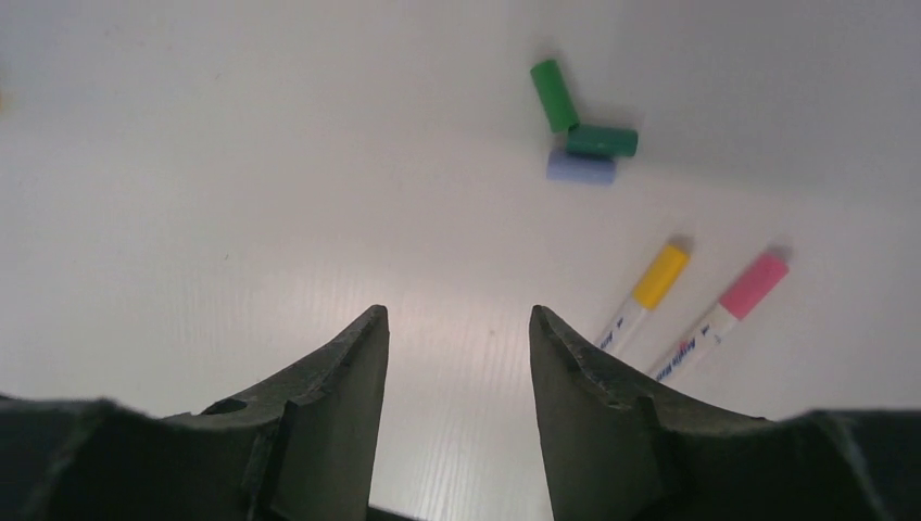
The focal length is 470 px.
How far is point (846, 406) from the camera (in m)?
0.217
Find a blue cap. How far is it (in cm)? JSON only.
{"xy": [580, 168], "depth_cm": 20.7}
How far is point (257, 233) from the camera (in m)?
0.262
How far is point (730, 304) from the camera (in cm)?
21.0
